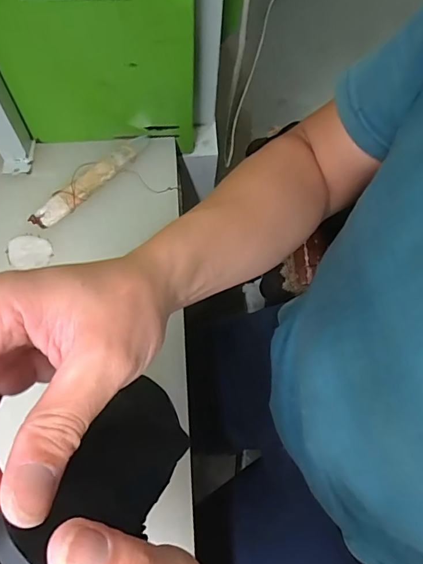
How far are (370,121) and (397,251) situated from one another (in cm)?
10.7

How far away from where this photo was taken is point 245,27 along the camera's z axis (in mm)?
578

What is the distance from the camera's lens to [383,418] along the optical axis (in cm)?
30.0

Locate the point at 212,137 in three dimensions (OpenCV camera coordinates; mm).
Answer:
(-1, -191, 566)

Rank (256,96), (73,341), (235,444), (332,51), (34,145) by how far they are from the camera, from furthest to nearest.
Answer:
(332,51) > (256,96) > (235,444) > (34,145) > (73,341)

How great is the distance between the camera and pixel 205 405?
0.563 meters

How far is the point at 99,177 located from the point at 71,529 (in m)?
0.404

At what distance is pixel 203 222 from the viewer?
27.7 cm

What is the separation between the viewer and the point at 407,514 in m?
0.318

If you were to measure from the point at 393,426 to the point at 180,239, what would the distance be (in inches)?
7.55

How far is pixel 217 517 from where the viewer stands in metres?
0.580

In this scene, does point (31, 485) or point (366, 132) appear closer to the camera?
point (31, 485)

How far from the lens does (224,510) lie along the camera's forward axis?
58.3 centimetres

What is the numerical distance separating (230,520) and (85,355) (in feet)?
1.657

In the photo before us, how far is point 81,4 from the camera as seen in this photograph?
0.372 m

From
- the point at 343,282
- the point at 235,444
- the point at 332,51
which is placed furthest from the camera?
the point at 332,51

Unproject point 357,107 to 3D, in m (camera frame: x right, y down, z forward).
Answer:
(0.105, -0.127, 0.317)

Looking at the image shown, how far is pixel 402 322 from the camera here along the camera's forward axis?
26.7cm

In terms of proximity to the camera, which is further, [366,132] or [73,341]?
[366,132]

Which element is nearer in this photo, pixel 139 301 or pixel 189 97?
pixel 139 301

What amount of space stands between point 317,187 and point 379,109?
0.073 m

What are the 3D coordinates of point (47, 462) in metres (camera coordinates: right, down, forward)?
(-0.062, 0.068, 0.155)

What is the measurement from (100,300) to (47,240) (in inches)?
11.76
